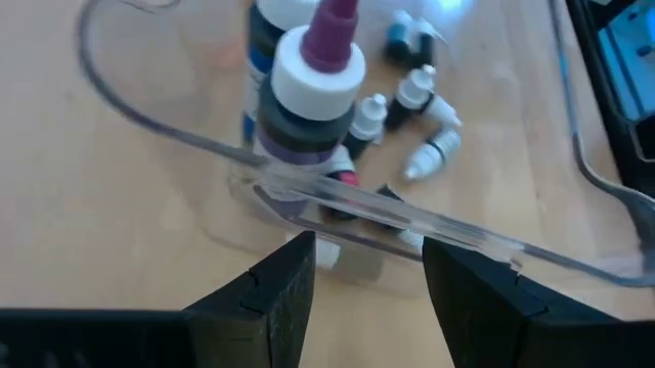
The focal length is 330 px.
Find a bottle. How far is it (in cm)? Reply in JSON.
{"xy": [435, 152], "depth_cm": 22.2}
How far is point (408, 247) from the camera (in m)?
0.198
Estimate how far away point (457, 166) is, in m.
0.237
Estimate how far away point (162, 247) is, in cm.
16.1
